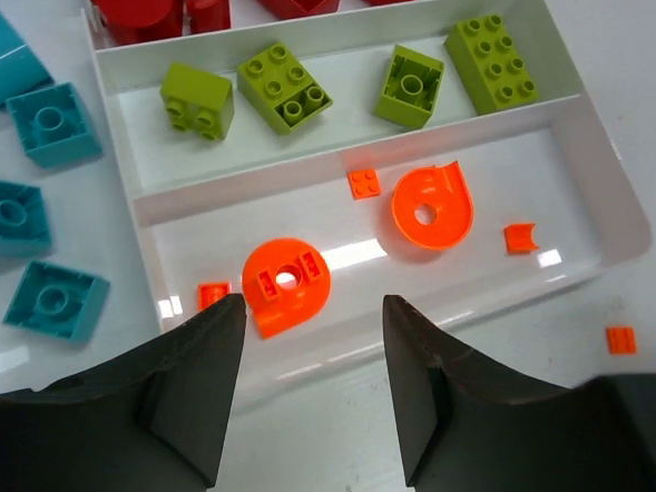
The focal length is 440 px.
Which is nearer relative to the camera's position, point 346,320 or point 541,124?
point 346,320

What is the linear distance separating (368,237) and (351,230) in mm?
10

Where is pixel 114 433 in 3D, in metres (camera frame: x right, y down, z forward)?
(-0.030, 0.026, 0.060)

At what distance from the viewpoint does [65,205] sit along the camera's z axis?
23.1 cm

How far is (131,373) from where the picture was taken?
81 mm

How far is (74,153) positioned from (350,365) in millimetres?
183

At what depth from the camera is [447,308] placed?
0.807 ft

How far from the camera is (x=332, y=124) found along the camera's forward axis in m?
0.263

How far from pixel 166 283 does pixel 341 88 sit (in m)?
0.154

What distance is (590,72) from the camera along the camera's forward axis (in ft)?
1.006

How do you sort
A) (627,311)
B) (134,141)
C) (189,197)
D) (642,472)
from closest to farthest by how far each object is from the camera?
(642,472) < (189,197) < (134,141) < (627,311)

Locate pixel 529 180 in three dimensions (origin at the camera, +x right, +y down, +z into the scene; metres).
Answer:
(0.128, -0.041, 0.274)

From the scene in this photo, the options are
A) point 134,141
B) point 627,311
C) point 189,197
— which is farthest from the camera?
point 627,311

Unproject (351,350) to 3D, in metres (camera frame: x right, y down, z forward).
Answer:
(0.013, 0.056, 0.233)

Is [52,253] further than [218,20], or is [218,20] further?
[218,20]

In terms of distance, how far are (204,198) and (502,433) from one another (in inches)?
7.92

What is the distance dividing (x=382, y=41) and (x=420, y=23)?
2.5 cm

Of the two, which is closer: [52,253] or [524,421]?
[524,421]

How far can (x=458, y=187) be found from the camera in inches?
9.70

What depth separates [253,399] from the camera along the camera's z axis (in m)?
0.222

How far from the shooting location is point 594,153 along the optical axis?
0.261 metres

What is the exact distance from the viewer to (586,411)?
3.8 centimetres
